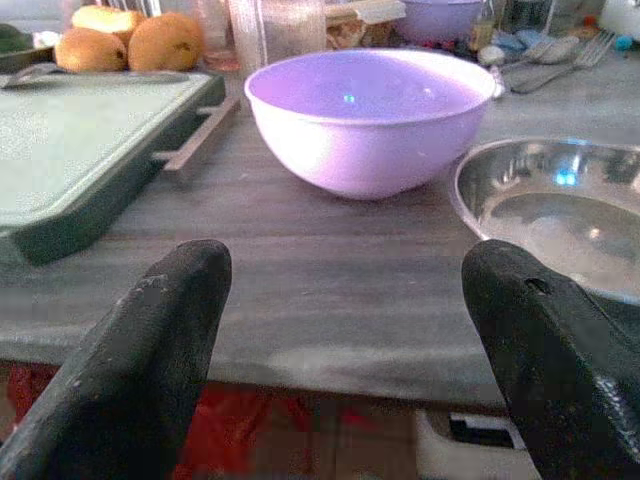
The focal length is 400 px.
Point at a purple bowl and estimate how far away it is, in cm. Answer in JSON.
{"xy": [365, 124], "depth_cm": 17.5}
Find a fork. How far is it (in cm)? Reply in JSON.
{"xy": [594, 50], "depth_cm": 49.2}
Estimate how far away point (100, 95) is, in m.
0.36
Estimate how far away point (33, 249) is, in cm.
19.5
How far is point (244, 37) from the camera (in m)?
0.36
